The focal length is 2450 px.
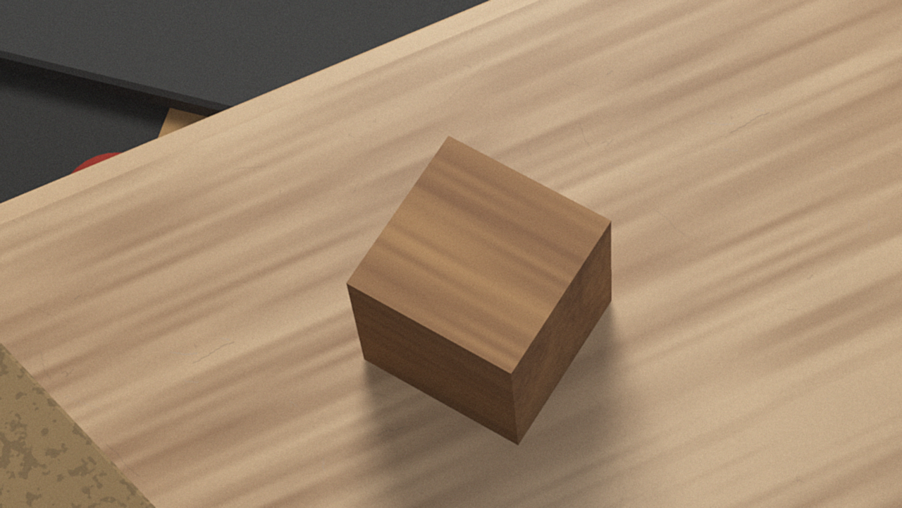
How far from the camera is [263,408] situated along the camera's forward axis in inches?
21.36

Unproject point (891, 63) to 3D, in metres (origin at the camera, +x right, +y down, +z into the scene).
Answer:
(0.103, -0.044, 0.571)

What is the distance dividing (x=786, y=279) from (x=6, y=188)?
0.45 metres

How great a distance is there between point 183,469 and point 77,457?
0.06 m

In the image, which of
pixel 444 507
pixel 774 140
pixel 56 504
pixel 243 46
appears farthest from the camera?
pixel 243 46

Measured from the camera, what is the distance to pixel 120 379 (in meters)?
0.55

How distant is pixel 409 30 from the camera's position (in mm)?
929

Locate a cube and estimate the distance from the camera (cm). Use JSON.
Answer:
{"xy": [483, 288], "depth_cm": 50.7}

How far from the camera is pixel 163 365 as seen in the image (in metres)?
0.55

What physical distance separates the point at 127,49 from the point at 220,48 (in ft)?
0.12

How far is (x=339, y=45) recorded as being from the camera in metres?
0.93

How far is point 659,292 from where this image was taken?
0.55 m

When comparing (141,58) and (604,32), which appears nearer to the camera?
(604,32)

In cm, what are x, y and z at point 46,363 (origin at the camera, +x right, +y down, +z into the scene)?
(-9.1, 2.4, 55.1)

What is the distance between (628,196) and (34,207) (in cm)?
14.1

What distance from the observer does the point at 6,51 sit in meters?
0.94

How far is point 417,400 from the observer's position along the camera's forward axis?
1.775ft

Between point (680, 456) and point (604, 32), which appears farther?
point (604, 32)
